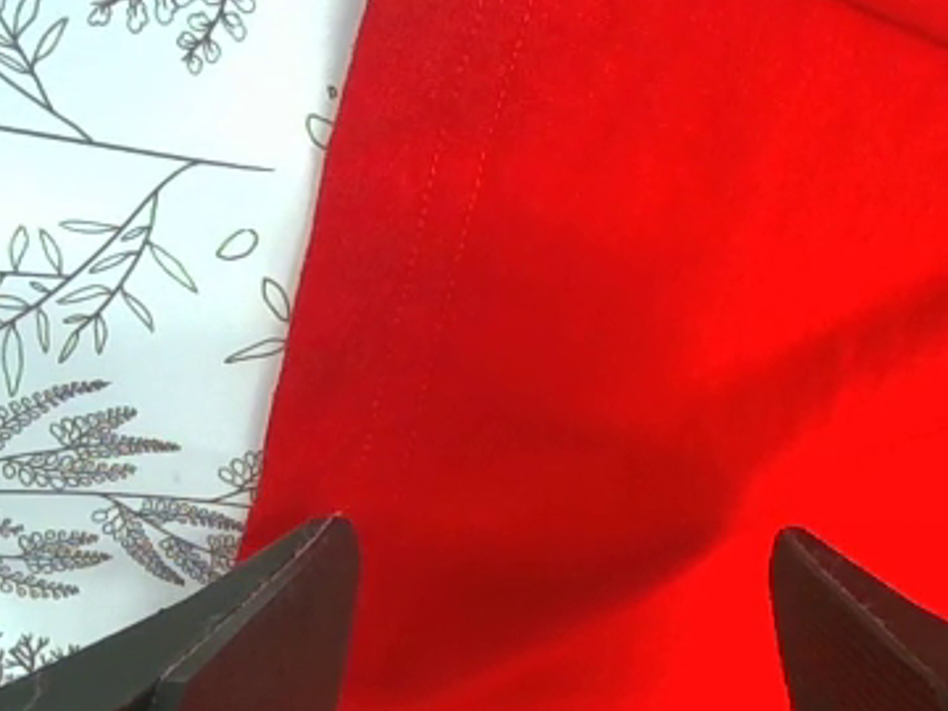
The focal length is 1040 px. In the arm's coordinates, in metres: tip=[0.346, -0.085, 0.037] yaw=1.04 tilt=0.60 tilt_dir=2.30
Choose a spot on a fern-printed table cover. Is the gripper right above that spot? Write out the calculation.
Fern-printed table cover: at (48, 17)
Spot straight below the gripper: (528, 494)
Gap right in the picture ~ -0.064 m
Gap up in the picture ~ 0.071 m
Picture right, in the arm's axes = (cos(yaw), sin(yaw)) = (cos(1.04), sin(1.04)) = (0.506, 0.862)
Picture up, in the arm's axes = (-sin(yaw), cos(yaw)) = (-0.862, 0.506)
Move = gap right * picture right + gap up * picture up = -0.064 * (0.506, 0.862) + 0.071 * (-0.862, 0.506) = (-0.094, -0.019) m
Goal = tip + move = (0.346, -0.085) + (-0.094, -0.019) = (0.252, -0.104) m
Length of the move = sqrt((-0.094)**2 + (-0.019)**2) = 0.096 m
Lined up (within 0.02 m)? 0.096 >= 0.02, so no
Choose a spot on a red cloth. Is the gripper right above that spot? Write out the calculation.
Red cloth: at (909, 169)
Spot straight below the gripper: (528, 494)
Gap right in the picture ~ 0.061 m
Gap up in the picture ~ 0.051 m
Picture right, in the arm's axes = (cos(yaw), sin(yaw)) = (cos(1.04), sin(1.04)) = (0.506, 0.862)
Picture up, in the arm's axes = (-sin(yaw), cos(yaw)) = (-0.862, 0.506)
Move = gap right * picture right + gap up * picture up = 0.061 * (0.506, 0.862) + 0.051 * (-0.862, 0.506) = (-0.013, 0.078) m
Goal = tip + move = (0.346, -0.085) + (-0.013, 0.078) = (0.333, -0.007) m
Length of the move = sqrt((-0.013)**2 + 0.078**2) = 0.079 m
Lined up (within 0.02 m)? 0.079 >= 0.02, so no
